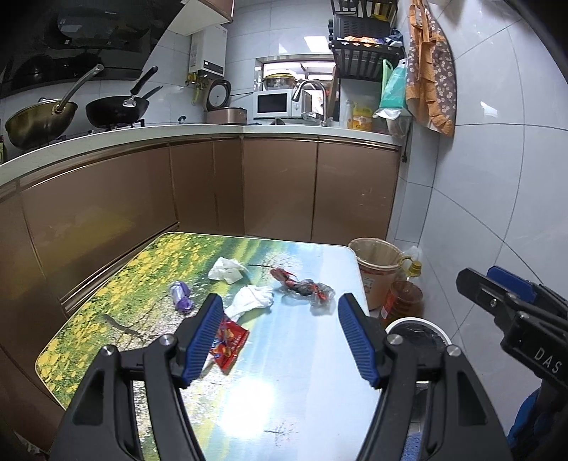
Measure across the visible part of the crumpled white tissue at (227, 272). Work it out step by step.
True size ≈ 4.9 cm
Edge pixels: (225, 282), (231, 259)
Size in the image = √((231 − 225)² + (282 − 259)²) = 24 px
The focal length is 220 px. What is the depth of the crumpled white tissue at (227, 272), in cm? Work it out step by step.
Depth = focal length × true size ÷ size in the image = 220 × 4.9 ÷ 24 = 44.9 cm
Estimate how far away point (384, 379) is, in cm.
5.9
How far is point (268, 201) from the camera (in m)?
1.32
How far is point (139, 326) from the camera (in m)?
0.31
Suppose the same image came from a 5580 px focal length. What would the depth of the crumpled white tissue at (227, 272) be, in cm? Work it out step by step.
Depth = focal length × true size ÷ size in the image = 5580 × 4.9 ÷ 24 = 1139.3 cm
